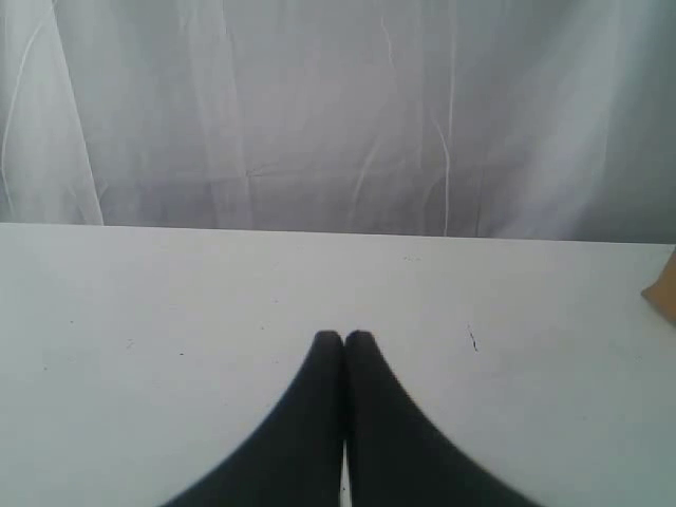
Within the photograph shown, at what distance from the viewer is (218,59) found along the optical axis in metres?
0.759

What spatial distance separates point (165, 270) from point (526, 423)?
0.439 meters

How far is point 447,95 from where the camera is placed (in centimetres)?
74.3

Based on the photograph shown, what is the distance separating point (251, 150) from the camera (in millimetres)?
807

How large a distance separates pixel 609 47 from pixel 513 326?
423 millimetres

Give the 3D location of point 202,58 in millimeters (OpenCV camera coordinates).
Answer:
(-197, -249, 761)

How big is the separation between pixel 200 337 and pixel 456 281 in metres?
0.299

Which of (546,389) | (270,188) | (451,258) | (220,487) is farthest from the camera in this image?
(270,188)

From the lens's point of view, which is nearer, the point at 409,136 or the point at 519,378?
the point at 519,378

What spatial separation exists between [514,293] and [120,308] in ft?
1.410

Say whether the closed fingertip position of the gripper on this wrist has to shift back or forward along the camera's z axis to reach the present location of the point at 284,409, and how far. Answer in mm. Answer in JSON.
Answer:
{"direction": "back", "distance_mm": 36}

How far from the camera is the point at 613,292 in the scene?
59.5 cm

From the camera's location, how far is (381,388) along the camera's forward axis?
9.0cm

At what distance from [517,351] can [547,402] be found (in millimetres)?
72

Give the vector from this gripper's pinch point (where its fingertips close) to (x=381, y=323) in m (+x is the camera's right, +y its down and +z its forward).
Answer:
(0.043, 0.063, 0.403)

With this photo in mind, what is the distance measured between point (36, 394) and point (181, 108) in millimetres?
488

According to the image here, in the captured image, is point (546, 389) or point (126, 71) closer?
point (546, 389)

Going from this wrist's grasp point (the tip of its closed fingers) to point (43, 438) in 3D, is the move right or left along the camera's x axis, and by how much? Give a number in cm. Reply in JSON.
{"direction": "left", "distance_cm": 21.2}

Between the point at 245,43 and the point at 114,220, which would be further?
the point at 114,220

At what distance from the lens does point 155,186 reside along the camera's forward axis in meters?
0.849

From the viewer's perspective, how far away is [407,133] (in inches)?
30.35

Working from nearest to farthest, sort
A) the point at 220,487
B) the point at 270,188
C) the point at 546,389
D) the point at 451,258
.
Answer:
the point at 220,487, the point at 546,389, the point at 451,258, the point at 270,188

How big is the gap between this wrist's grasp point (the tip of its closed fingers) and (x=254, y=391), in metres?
0.328

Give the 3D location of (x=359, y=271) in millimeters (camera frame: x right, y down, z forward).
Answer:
(27, 52, 639)

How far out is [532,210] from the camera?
0.801 metres

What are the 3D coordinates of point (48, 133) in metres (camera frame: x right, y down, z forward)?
(-0.454, -0.151, 0.824)

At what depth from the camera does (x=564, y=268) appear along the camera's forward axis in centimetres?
65.3
